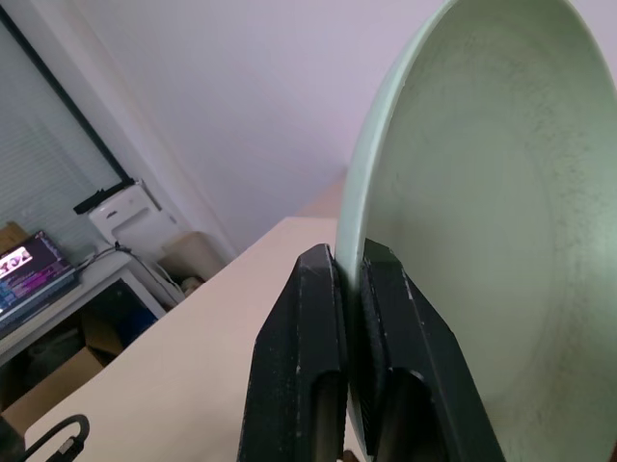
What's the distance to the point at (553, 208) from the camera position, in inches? 6.8
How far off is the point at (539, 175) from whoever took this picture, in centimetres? 16.7
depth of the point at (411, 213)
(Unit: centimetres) 12.0
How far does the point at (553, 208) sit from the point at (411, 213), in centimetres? 9.8
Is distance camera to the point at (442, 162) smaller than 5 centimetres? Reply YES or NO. NO
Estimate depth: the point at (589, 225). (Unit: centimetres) 17.7
